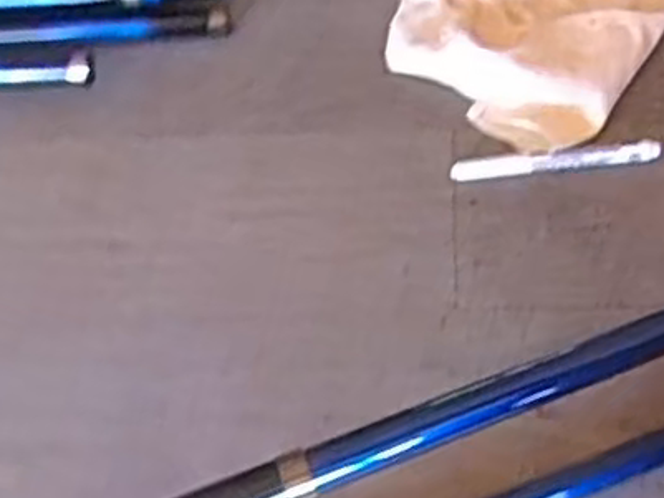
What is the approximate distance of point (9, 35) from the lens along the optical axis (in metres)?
0.684

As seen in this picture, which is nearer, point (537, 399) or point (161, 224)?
point (537, 399)

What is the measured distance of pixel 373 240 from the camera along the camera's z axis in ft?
1.971

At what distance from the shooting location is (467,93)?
63.7 cm

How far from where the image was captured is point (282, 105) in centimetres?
65.7

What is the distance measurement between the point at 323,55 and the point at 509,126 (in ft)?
0.442

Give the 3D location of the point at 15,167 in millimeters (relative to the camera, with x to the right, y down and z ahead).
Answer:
(-191, -49, 644)

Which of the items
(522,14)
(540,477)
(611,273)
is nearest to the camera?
(540,477)

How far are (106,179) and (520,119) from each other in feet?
0.824

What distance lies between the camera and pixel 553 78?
1.981 feet

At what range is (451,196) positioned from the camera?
1.992ft

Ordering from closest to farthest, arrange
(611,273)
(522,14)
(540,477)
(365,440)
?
(365,440), (540,477), (611,273), (522,14)

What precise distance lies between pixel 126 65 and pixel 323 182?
154 mm

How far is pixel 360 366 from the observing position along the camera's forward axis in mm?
556

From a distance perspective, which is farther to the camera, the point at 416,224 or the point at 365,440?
the point at 416,224

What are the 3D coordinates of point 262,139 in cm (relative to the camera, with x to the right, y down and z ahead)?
(-4.3, -6.7, 64.2)

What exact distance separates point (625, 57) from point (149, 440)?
35.5 cm

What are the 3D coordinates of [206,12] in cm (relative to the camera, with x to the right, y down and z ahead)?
(-8.2, -15.5, 68.6)

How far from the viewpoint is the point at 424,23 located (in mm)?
653

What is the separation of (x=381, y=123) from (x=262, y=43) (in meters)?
0.101

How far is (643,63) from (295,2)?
0.232 metres

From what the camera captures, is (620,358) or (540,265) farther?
(540,265)

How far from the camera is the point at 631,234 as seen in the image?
57.4cm
